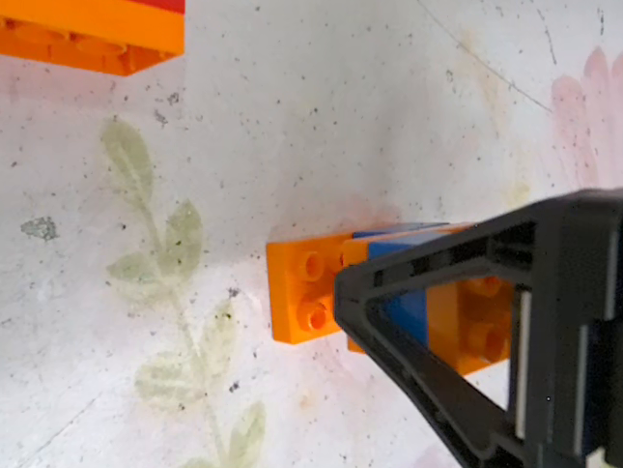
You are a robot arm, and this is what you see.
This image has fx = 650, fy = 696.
* **the spot at <355, 418> depth estimate:** 0.252 m
* **the spot at <413, 383> observed depth:** 0.173 m
* **the spot at <70, 407> z-depth:** 0.172 m
* **camera range to the spot at <71, 260>:** 0.171 m
* **closest between the spot at <528, 47> and the spot at <190, 17>:** the spot at <190, 17>
* **estimated depth of the spot at <446, 247>:** 0.160 m
* **distance from the spot at <528, 47> to the spot at <71, 260>:** 0.254 m
